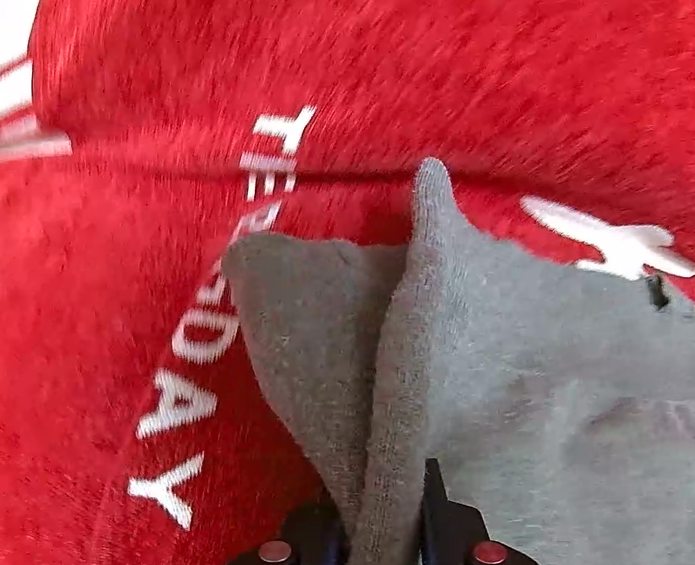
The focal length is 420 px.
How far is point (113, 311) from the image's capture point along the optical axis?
0.216m

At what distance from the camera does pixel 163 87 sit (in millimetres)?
218

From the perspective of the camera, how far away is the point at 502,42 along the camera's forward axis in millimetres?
173

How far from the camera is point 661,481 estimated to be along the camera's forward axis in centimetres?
14.4

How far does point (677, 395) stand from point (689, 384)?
1.6 cm

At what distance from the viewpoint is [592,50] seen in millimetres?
161

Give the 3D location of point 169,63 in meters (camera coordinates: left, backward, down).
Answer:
(0.102, -0.203, -0.129)

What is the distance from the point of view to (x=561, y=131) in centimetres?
18.9

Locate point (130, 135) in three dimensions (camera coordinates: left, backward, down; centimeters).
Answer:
(15.1, -25.8, -10.9)

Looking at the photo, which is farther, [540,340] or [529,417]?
[540,340]

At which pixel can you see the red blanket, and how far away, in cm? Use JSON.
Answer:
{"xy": [450, 33], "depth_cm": 17.8}

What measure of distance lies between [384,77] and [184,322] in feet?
0.543

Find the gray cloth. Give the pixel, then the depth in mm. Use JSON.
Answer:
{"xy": [573, 429], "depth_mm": 160}

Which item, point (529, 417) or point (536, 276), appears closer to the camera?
point (529, 417)

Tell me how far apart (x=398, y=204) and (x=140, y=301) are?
172 millimetres

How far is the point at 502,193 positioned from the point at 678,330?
0.478 ft

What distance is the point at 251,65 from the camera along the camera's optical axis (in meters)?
0.210

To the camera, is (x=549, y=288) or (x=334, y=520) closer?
(x=334, y=520)

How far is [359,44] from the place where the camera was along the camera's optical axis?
0.192 metres
